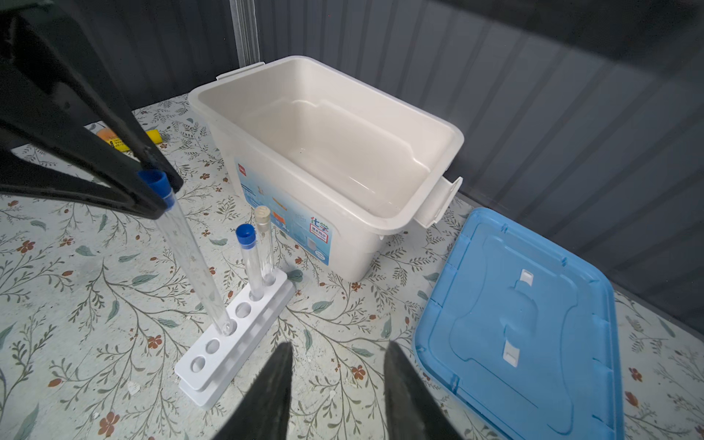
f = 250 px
[request] To reach the narrow white rack @ 232,342 from the image centre, should the gripper move towards or away from the image's right edge? Return JSON.
[reply] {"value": "away from"}
[request] If the image were rotated by four quarter turns, would the narrow white rack @ 232,342 sit on the right or left? Return JSON.
[reply] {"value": "left"}
